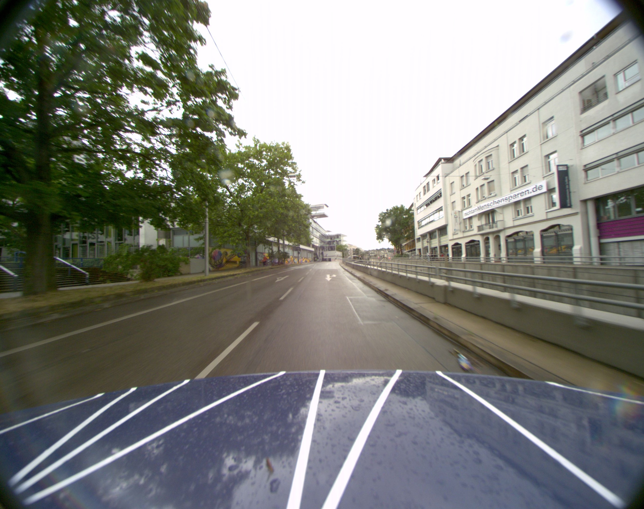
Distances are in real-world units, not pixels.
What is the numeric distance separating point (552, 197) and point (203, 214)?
31826 mm

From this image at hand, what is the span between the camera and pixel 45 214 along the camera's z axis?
23.6 ft

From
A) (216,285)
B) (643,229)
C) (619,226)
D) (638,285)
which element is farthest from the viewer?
(619,226)

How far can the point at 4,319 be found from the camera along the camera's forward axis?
578cm

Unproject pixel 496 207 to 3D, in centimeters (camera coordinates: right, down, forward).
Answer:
(2185, -628, 2856)

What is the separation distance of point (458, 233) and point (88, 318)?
1706 inches

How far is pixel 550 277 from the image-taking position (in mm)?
11255

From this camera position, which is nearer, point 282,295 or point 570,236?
point 282,295

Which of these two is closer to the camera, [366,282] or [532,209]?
[366,282]

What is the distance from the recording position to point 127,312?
7.54 metres

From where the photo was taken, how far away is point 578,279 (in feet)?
33.0

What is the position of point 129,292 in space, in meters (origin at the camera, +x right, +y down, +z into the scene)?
(-8.40, 1.52, 9.79)

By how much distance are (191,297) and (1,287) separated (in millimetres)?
13445

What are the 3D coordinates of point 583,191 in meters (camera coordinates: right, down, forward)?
(22.52, -5.69, 19.59)

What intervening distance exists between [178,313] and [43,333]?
2.79 m

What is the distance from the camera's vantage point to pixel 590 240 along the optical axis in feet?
64.5

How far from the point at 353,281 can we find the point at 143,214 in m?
12.1

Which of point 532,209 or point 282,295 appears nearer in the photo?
point 282,295

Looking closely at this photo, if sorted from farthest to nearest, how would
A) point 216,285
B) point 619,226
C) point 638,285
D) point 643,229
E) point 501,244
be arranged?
point 501,244 > point 619,226 > point 643,229 > point 216,285 > point 638,285

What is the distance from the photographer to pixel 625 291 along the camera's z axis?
27.7 ft

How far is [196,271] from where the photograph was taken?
2632 cm

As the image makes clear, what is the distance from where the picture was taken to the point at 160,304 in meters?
8.82

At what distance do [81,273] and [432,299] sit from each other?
84.6ft
